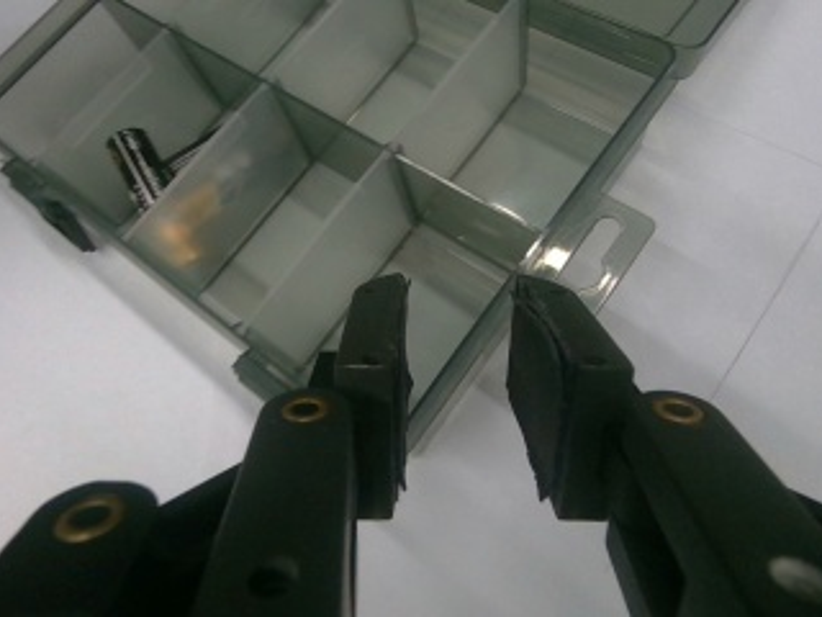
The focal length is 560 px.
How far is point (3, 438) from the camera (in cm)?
18.7
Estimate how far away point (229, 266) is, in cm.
19.4
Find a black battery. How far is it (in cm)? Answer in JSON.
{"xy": [134, 155], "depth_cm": 18.2}
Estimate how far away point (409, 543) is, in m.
0.155
